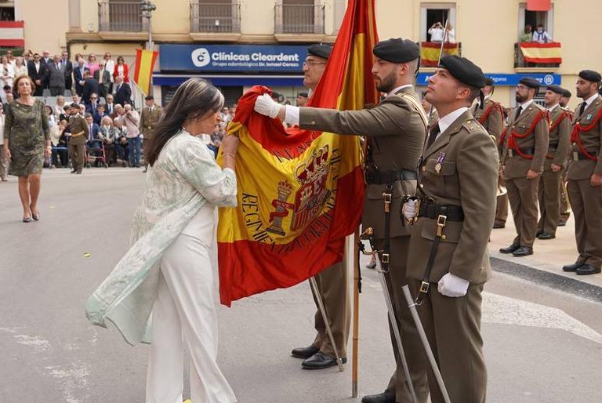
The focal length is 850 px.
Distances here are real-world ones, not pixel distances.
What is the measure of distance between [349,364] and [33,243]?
6064mm

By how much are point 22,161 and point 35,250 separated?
2.48 m

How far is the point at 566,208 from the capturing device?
1486 centimetres

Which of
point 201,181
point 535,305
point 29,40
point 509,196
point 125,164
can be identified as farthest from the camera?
point 29,40

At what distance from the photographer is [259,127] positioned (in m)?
5.17

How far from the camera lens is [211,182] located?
4704 mm

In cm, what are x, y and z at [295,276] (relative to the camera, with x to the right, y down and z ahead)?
(-3, 48, 541)

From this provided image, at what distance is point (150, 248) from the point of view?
4.69 metres

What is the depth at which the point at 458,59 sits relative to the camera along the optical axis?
437cm

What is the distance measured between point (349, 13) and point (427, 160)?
1.47 meters

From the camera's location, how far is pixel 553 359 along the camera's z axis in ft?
20.6

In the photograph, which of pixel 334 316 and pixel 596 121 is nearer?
pixel 334 316

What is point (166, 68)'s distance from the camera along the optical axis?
36.3 m

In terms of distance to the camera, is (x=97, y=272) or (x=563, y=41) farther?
(x=563, y=41)

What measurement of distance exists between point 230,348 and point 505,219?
8912mm

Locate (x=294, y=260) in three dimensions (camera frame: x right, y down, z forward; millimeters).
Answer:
(-43, 379, 5426)

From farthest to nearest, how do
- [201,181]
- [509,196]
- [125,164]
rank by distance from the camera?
[125,164] → [509,196] → [201,181]

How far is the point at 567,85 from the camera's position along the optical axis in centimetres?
3694

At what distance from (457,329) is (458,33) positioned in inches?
1344

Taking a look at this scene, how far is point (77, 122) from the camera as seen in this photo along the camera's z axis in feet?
79.1

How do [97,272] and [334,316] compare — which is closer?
[334,316]

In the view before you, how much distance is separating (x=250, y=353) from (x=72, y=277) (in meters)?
3.28

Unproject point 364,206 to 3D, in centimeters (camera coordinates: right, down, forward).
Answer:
(40, 3, 534)
